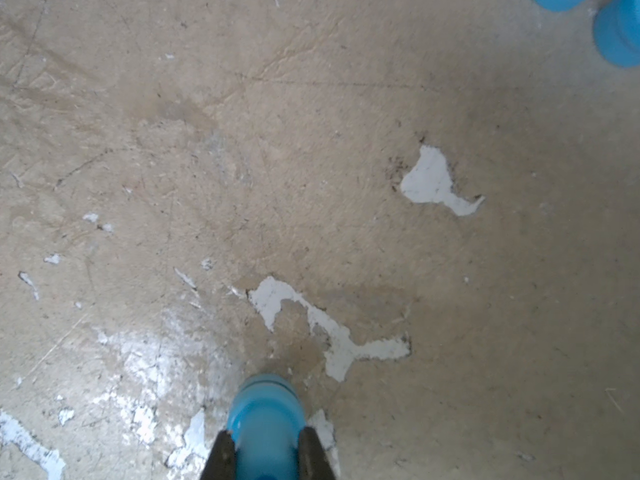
How far is point (x=628, y=388) from me, looking through this camera? Give it in mm. A rough figure will do. 148
How far from the camera would you say point (x=637, y=146) is? Give it in mm. A rough figure will do. 154
If you measured straight from point (x=639, y=100) to point (x=628, y=388) with a ruler, what would you get? Give it in mm. A rough figure will do. 103
Which is nearer in depth, point (x=639, y=100) or point (x=279, y=297)? point (x=279, y=297)
Find the distance between point (x=185, y=424) and the camera. Give it in mm. A rough figure will do. 115
Depth to point (x=192, y=454), please. Give it in mm. A rough figure will do. 115
Where along the depth axis is point (x=1, y=464), counting from the camera? Give it in mm. A rough figure will do. 102
How far off is point (x=1, y=464) from point (x=192, y=454)? Give it in mm. A rough figure will do. 70
